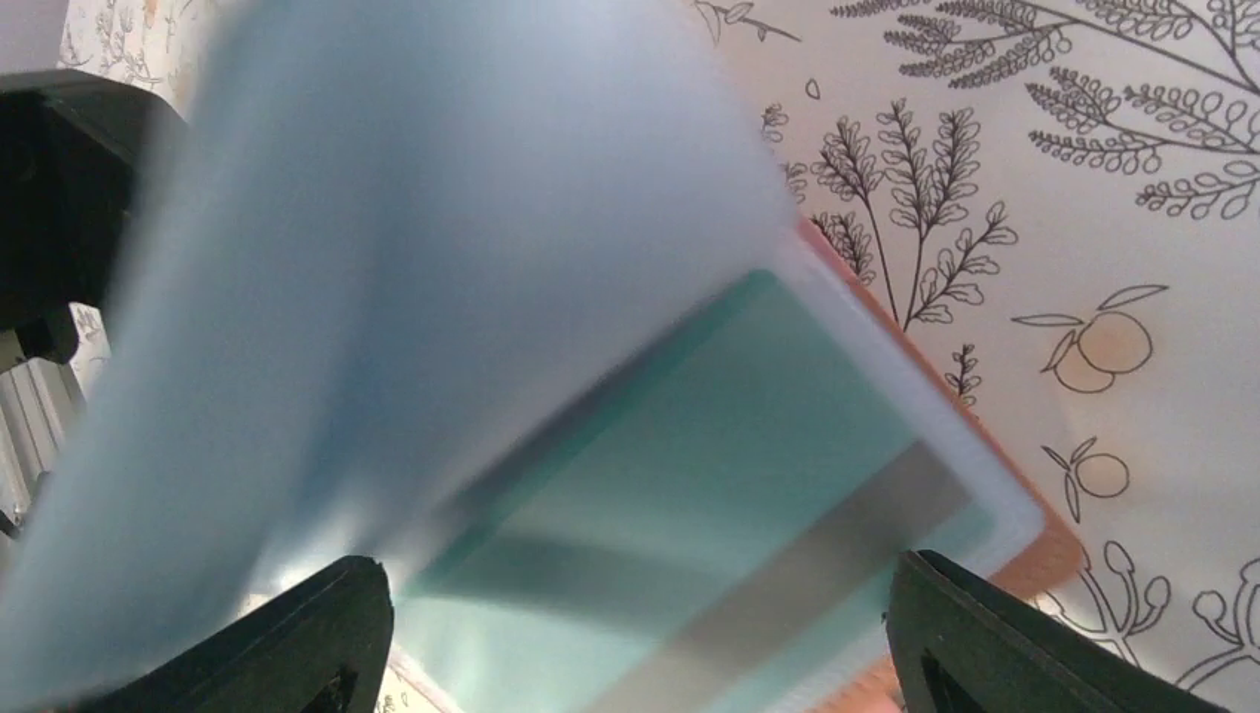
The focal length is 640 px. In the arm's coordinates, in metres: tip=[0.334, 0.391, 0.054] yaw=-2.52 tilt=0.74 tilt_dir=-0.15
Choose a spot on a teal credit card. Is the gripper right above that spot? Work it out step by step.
Teal credit card: pixel (663, 575)
Going straight down, the gripper lands at: (742, 544)
Offset right in the image ~ -0.017 m
Offset up in the image ~ -0.009 m
Image right, in the arm's axes = (cos(yaw), sin(yaw)) = (cos(-2.52), sin(-2.52)) = (-0.813, -0.582)
Image up, in the arm's axes = (-sin(yaw), cos(yaw)) = (0.582, -0.813)
Move = offset right * image right + offset up * image up = -0.017 * (-0.813, -0.582) + (-0.009) * (0.582, -0.813) = (0.009, 0.017) m
New position = tip + move = (0.334, 0.391) + (0.009, 0.017) = (0.343, 0.408) m
Length of the move = sqrt(0.009**2 + 0.017**2) = 0.019 m
Lined up (within 0.02 m)? 0.019 < 0.02, so yes
